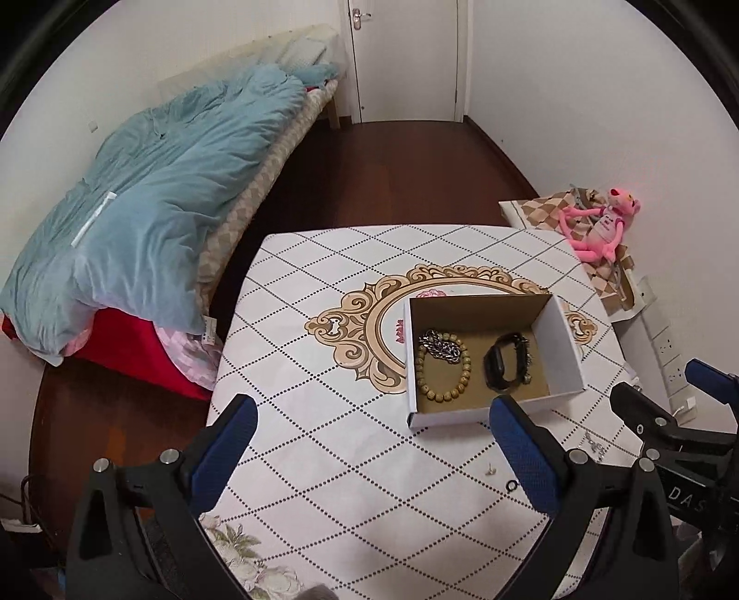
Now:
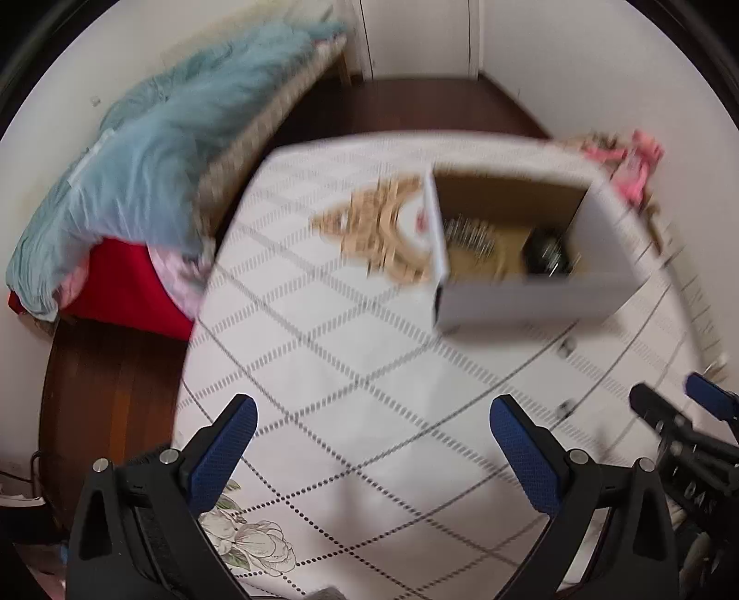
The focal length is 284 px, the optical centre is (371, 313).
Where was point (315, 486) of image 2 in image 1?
[320, 541]
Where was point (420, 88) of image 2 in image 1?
[406, 135]
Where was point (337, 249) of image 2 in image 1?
[330, 351]
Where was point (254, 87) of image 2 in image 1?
[247, 153]
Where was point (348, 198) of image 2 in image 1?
[338, 304]
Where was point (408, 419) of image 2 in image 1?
[389, 494]
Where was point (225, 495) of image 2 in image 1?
[248, 546]
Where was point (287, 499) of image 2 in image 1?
[299, 550]
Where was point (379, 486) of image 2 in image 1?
[367, 541]
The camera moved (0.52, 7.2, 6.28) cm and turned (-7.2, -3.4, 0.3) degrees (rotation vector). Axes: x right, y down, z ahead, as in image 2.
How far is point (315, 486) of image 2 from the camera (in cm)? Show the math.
Same point in image 1: (320, 541)
Lens distortion: too large to triangulate
Estimated depth ≈ 18.0 cm
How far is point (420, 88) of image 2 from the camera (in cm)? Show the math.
Same point in image 1: (406, 135)
Lens distortion: too large to triangulate
Estimated depth ≈ 150.7 cm
